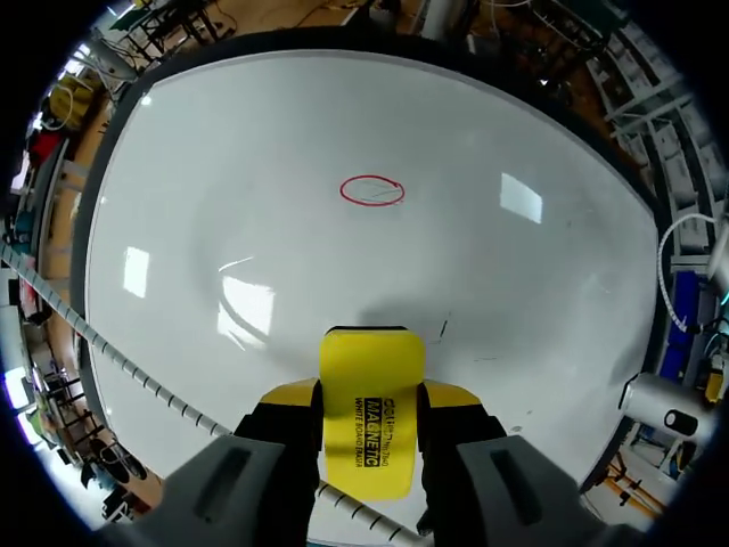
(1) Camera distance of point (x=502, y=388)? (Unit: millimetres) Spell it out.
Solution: one hundred sixty-seven millimetres
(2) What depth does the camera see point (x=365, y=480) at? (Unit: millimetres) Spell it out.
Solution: eighty-seven millimetres
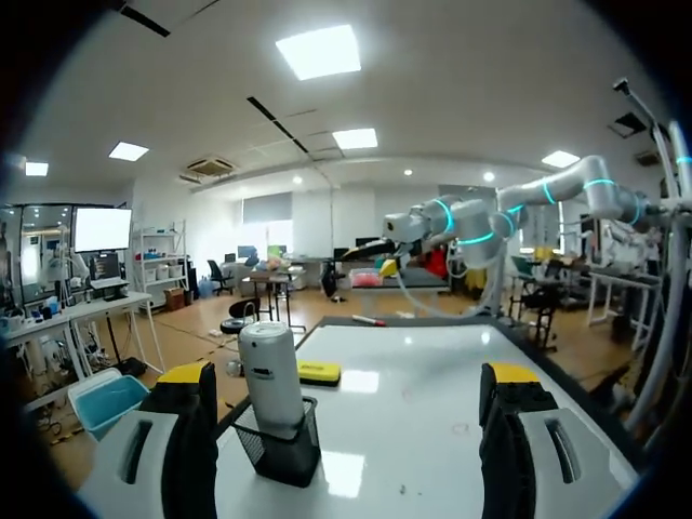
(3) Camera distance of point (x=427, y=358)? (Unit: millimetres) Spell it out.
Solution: five hundred one millimetres
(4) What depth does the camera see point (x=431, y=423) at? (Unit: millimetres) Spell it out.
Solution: two hundred seventy-nine millimetres
